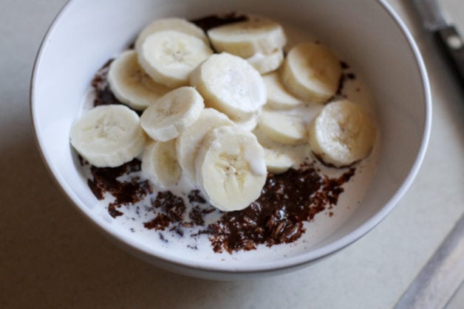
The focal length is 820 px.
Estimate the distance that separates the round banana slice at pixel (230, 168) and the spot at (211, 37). 7.6 centimetres
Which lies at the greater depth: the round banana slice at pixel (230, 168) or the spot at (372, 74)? the spot at (372, 74)
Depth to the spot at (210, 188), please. 30.8 centimetres
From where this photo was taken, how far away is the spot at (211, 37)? 36.1 centimetres
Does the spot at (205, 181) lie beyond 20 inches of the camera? nope
